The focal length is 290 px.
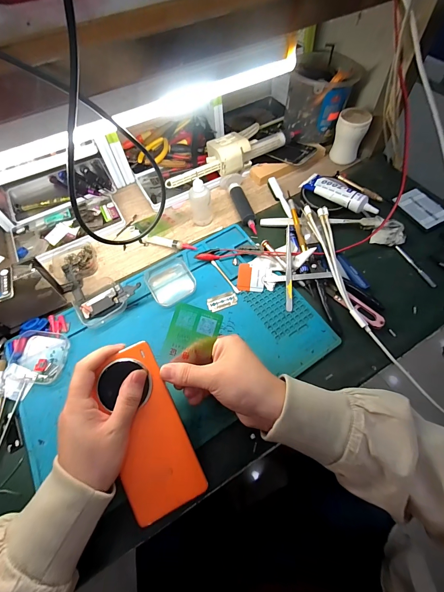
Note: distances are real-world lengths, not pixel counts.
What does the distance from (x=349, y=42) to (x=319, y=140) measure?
0.161 m

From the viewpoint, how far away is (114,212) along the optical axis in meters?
0.518

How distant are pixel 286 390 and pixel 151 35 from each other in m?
0.336

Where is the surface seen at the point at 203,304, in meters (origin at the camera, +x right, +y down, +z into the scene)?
(-0.026, 0.011, 0.420)

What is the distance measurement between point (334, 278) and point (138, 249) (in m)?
0.311

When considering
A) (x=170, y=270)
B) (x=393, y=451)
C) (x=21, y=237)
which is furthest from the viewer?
(x=21, y=237)

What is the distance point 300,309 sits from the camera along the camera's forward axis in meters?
0.408

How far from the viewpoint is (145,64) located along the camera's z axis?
0.249 meters

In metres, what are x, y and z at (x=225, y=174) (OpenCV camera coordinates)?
(0.007, -0.221, 0.518)

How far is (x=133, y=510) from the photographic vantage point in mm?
305

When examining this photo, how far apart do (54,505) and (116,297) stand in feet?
0.752

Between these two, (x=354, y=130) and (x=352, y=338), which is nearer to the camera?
(x=352, y=338)

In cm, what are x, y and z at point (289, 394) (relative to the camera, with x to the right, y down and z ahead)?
(6.3, 9.1, 28.1)

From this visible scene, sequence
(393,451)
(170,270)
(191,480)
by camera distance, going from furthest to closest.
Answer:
(170,270) > (191,480) > (393,451)

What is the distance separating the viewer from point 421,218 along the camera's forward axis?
46.8 cm

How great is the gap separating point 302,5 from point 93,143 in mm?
354

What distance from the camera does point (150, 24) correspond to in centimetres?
22.8

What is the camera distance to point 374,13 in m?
0.440

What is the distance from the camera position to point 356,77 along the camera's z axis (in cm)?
46.9

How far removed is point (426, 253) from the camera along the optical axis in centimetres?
44.4

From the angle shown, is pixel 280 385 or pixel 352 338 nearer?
pixel 280 385

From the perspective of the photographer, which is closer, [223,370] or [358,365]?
[223,370]

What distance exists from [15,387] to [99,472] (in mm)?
185
